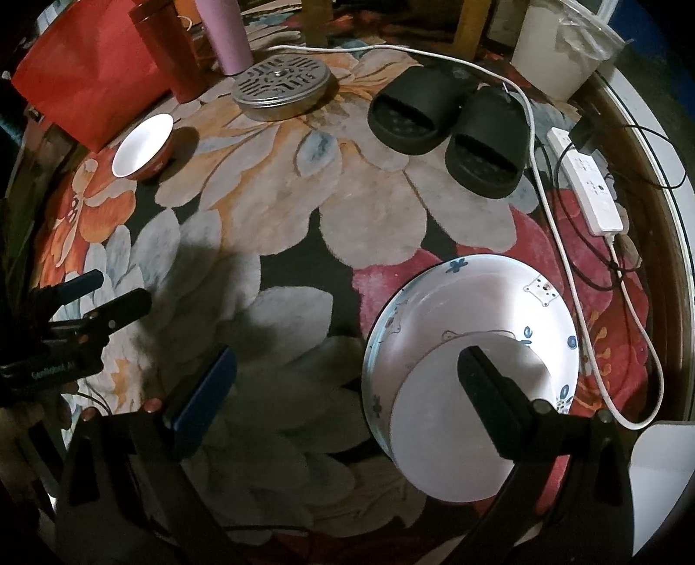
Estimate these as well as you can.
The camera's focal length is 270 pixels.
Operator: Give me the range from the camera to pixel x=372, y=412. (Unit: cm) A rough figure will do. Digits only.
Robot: 17
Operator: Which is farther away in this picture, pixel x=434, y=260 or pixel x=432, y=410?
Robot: pixel x=434, y=260
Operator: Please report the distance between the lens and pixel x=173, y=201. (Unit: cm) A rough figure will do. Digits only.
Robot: 27
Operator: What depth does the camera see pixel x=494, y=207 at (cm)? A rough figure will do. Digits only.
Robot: 26
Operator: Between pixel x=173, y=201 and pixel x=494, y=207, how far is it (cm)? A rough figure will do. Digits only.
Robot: 38
